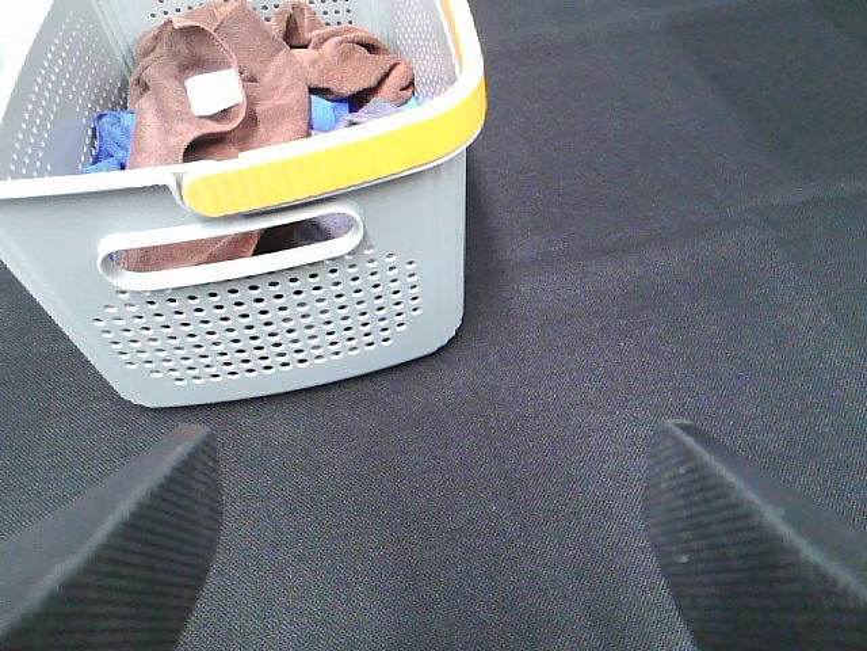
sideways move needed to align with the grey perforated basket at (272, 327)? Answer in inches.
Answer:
3.3 inches left
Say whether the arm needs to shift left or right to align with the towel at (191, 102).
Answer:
left
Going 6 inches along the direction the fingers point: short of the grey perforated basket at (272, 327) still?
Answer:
yes
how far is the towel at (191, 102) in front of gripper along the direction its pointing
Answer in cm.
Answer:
about 38.1 centimeters
